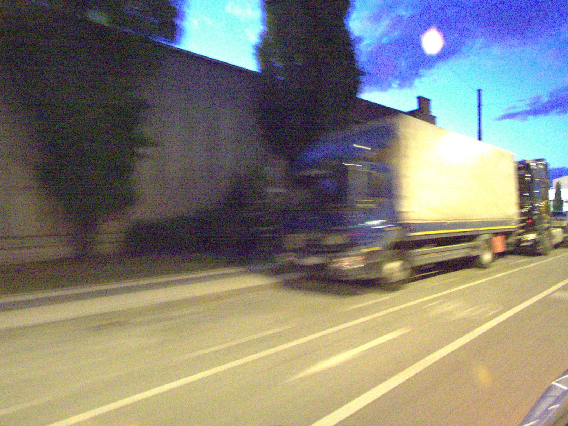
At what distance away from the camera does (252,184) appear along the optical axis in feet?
47.6

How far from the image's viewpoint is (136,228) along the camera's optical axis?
12.3m

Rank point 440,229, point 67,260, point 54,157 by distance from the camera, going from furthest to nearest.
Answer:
1. point 67,260
2. point 54,157
3. point 440,229

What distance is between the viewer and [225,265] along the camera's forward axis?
34.3 feet

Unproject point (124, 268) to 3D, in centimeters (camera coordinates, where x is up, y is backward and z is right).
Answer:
(-149, -981, -445)

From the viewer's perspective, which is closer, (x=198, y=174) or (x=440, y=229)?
(x=440, y=229)

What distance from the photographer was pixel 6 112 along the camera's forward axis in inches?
422

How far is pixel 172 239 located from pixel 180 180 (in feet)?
9.26

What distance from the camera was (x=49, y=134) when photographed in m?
9.76

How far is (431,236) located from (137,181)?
10373 millimetres

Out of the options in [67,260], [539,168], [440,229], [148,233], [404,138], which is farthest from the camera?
[539,168]

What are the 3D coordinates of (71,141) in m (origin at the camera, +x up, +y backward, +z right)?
(1.93, -9.87, -6.01)

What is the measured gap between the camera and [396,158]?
25.4ft

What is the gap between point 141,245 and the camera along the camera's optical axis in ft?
40.2

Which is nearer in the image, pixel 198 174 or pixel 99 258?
pixel 99 258

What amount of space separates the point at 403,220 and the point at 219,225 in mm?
7178

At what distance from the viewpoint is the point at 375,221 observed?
22.7 feet

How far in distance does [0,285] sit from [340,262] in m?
7.24

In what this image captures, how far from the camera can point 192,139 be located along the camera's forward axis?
14636 mm

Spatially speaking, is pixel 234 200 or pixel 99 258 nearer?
pixel 99 258

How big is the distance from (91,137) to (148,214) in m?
3.97

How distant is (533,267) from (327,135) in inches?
279

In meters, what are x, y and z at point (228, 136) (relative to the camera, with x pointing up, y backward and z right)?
(3.32, -15.76, -2.50)
